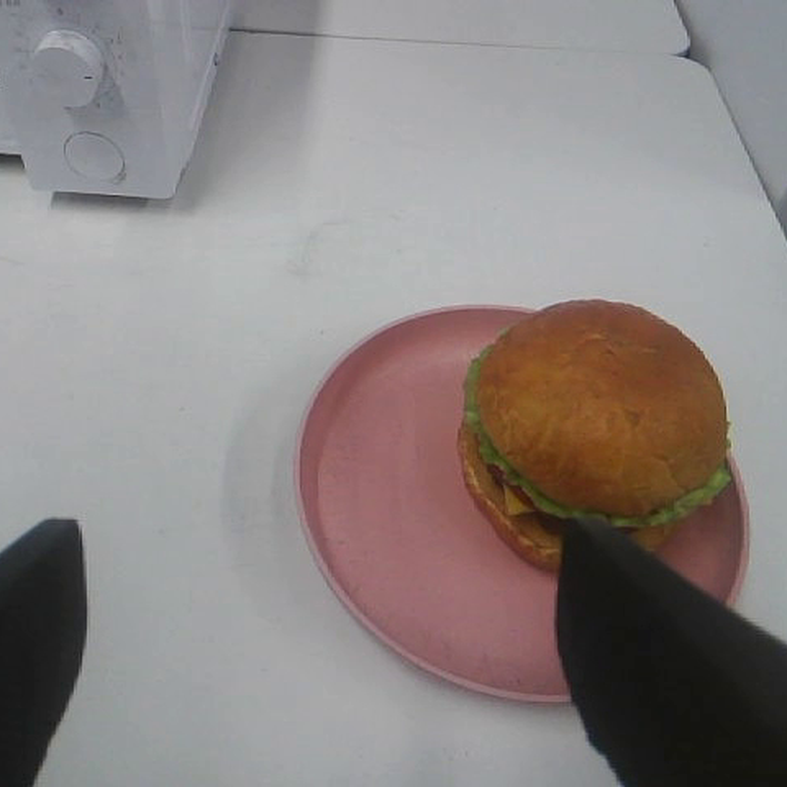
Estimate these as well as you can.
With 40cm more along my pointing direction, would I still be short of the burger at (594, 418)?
No.
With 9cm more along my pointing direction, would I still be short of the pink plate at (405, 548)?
Yes.
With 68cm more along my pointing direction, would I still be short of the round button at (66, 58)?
No.
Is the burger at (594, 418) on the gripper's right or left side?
right
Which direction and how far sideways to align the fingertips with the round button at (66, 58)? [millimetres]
left: 128
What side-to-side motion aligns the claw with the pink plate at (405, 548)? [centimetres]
right: 4.3
